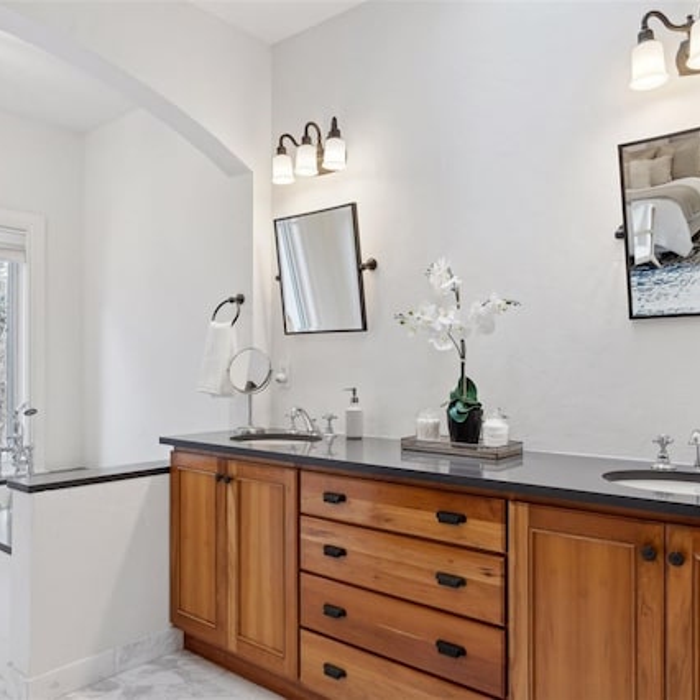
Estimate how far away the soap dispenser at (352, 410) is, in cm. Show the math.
Endpoints: (354, 387), (354, 439)
True size ≈ 22.9 cm
Apparent size = 439 − 387 = 52 px
Focal length ≈ 620 px
Depth = focal length × true size ÷ apparent size = 620 × 22.9 ÷ 52 = 273.0 cm
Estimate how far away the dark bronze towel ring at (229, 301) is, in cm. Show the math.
Endpoints: (242, 293), (231, 326)
True size ≈ 17.6 cm
Apparent size = √((242 − 231)² + (326 − 293)²) = 35 px
Depth = focal length × true size ÷ apparent size = 620 × 17.6 ÷ 35 = 311.8 cm
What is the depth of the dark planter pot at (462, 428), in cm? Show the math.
Endpoints: (470, 408), (470, 444)
True size ≈ 12.6 cm
Apparent size = 444 − 408 = 36 px
Depth = focal length × true size ÷ apparent size = 620 × 12.6 ÷ 36 = 217.0 cm
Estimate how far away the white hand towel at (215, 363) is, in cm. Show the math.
Endpoints: (222, 321), (214, 396)
True size ≈ 36.4 cm
Apparent size = √((222 − 214)² + (396 − 321)²) = 75 px
Depth = focal length × true size ÷ apparent size = 620 × 36.4 ÷ 75 = 300.9 cm
